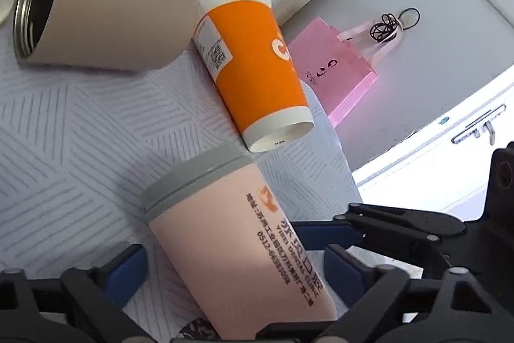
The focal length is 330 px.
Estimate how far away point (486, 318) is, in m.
0.056
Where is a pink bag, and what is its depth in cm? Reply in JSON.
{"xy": [335, 65], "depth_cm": 92.1}
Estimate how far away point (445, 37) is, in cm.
73.3
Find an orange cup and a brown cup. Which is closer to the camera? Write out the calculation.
Orange cup: pixel (241, 47), depth ≈ 24.6 cm
Brown cup: pixel (94, 5), depth ≈ 13.3 cm
Depths: 13.3 < 24.6
Answer: brown cup
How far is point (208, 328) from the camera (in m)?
0.160
